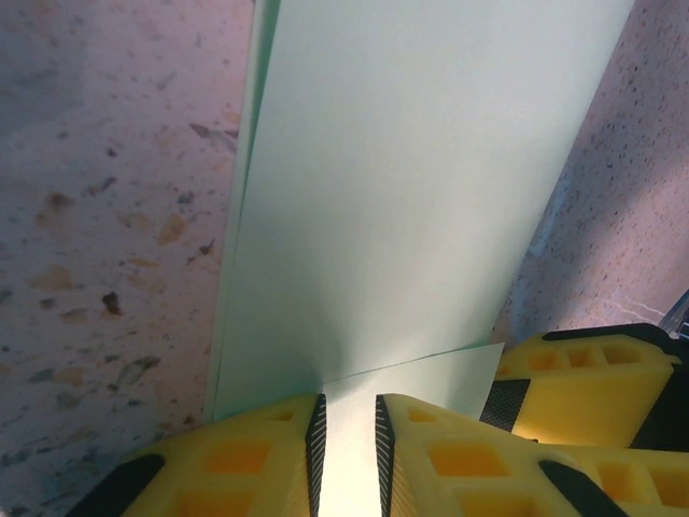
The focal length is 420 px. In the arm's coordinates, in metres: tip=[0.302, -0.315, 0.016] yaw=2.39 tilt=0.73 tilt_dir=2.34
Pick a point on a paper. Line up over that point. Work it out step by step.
Paper: pixel (409, 194)
Going straight down, the gripper lands at: (331, 395)
Offset right in the picture ≈ 0.021 m
Offset up in the picture ≈ 0.045 m
Picture right, in the arm's axes = (cos(yaw), sin(yaw)) = (cos(2.39), sin(2.39)) = (-0.731, 0.683)
Picture up, in the arm's axes = (-sin(yaw), cos(yaw)) = (-0.683, -0.731)
Move = offset right × picture right + offset up × picture up = 0.021 × (-0.731, 0.683) + 0.045 × (-0.683, -0.731) = (-0.046, -0.019) m
New position = tip + move = (0.302, -0.315) + (-0.046, -0.019) = (0.256, -0.334) m
Distance to move = √((-0.046)² + (-0.019)²) = 0.050 m
Lined up already (within 0.02 m)? 0.050 ≥ 0.02, so no
